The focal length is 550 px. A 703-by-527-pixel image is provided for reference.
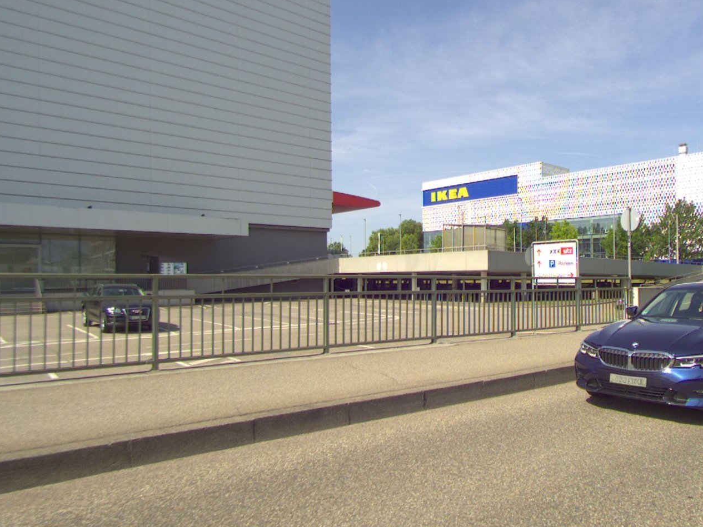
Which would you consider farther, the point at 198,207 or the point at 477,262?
the point at 198,207

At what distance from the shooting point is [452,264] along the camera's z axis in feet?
124

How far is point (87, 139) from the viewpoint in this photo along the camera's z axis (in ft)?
128

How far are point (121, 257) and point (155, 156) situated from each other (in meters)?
7.35

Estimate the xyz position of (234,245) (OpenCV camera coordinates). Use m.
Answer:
(-9.23, -1.37, 45.62)

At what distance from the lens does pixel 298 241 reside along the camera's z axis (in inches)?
1933

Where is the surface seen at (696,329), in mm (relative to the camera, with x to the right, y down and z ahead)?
(3768, 690, 5670)

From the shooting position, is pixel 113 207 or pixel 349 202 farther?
pixel 349 202

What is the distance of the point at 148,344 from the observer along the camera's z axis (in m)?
16.3

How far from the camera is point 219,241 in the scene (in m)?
44.8

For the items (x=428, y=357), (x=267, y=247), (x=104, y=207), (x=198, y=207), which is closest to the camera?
(x=428, y=357)

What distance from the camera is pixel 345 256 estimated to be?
52059 mm

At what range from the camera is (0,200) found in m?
36.1

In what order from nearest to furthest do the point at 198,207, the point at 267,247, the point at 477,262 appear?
the point at 477,262
the point at 198,207
the point at 267,247

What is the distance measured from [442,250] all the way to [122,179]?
22.8m

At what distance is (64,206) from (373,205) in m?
25.7

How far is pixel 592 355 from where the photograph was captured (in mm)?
6324

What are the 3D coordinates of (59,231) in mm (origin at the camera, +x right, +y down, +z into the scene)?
(-18984, -1996, 38405)

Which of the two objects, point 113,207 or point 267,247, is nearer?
point 113,207

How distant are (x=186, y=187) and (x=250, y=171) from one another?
17.7 feet

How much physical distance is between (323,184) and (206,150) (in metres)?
10.7

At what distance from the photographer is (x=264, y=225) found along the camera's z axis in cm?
4661

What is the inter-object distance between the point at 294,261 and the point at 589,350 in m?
43.1
